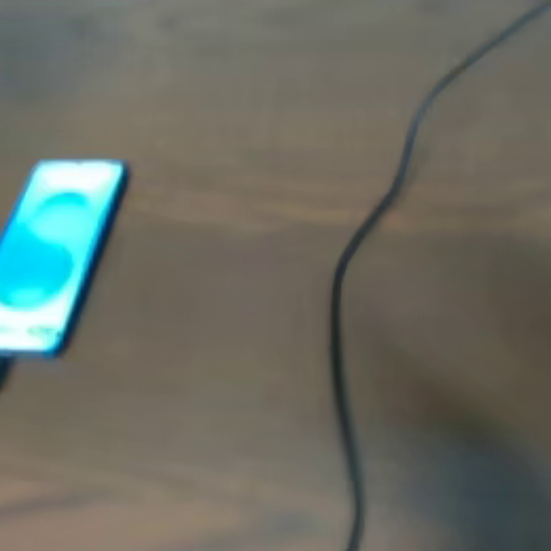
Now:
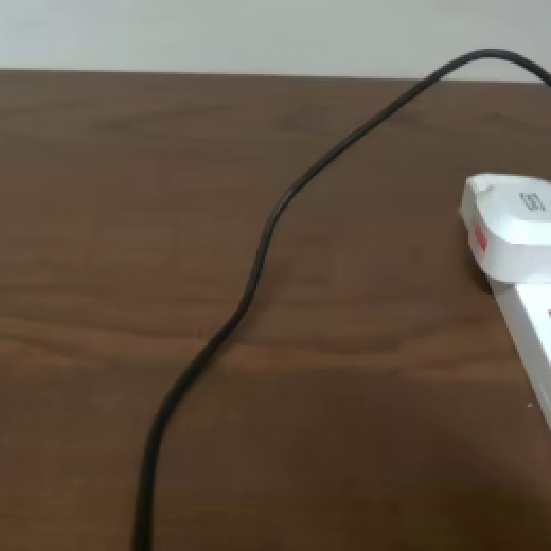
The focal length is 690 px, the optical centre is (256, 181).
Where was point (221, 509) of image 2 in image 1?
[387, 327]
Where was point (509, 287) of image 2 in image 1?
out of view
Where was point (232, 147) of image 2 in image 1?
[377, 34]
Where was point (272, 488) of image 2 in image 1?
[422, 314]
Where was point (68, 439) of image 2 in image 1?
[279, 281]
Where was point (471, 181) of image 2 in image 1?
out of view
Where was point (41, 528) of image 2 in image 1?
[271, 337]
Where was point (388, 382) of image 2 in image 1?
[508, 240]
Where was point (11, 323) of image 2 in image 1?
[225, 197]
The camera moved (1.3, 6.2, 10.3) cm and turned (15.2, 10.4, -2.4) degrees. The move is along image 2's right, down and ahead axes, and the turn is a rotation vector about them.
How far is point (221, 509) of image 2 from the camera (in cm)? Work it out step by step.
Same point in image 1: (387, 327)
Lens distortion: small
Without the rotation = (387, 327) rotated by (-15.2, -10.4, 2.4) degrees = (255, 534)
Disparity in x = 255 - 221 = 34 px
Pixels from centre = 255 - 256 = -1 px
Depth = (focal length × move right - pixels from centre × move ahead) / disparity = (690 × 1.3 - (-1) × 10.3) / 34 = (897 - (-10.3)) / 34 = 907.3 / 34 = 26.7 cm
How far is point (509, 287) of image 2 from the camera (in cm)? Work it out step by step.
Same point in image 1: out of view, so can't triangulate
Estimated depth ≈ 34.1 cm
